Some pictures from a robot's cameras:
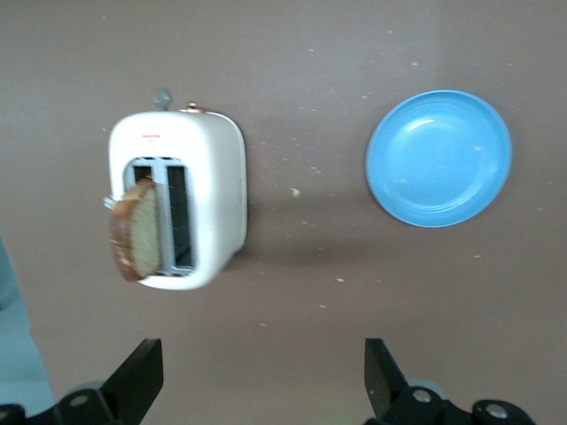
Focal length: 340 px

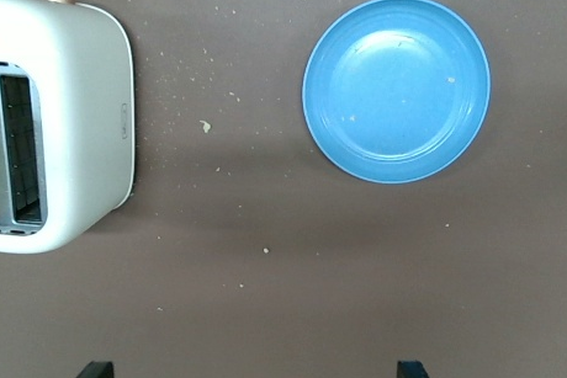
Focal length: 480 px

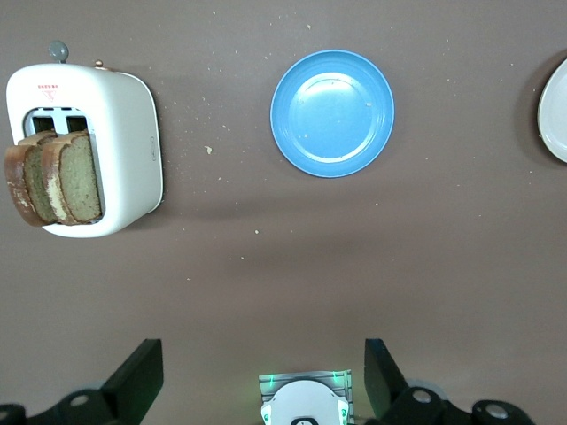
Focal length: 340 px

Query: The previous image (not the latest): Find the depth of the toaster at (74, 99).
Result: 402 mm or so.
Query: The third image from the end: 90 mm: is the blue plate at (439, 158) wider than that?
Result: yes
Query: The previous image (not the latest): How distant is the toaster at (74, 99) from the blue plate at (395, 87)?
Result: About 323 mm apart.
